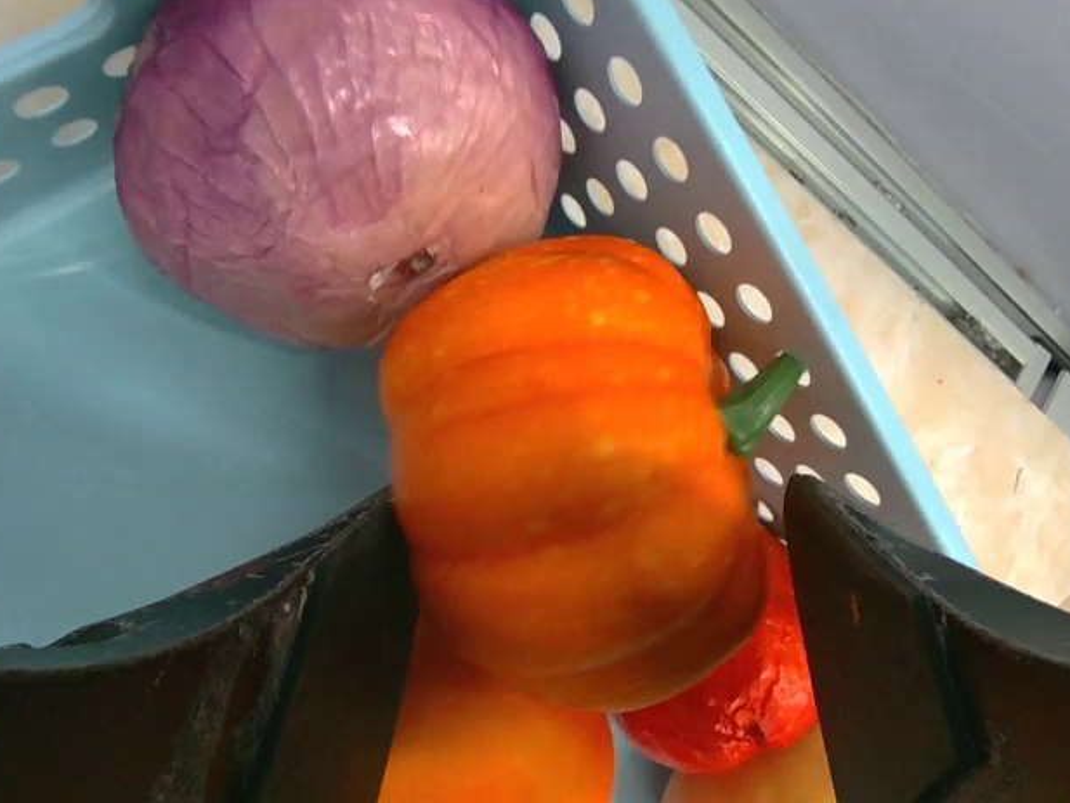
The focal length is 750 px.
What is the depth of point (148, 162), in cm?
10.8
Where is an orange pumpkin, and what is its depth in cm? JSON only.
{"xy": [574, 481], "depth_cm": 11.0}
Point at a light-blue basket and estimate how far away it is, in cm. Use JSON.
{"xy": [134, 443], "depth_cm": 16.0}
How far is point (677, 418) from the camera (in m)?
0.118
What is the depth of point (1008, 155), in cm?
27.2
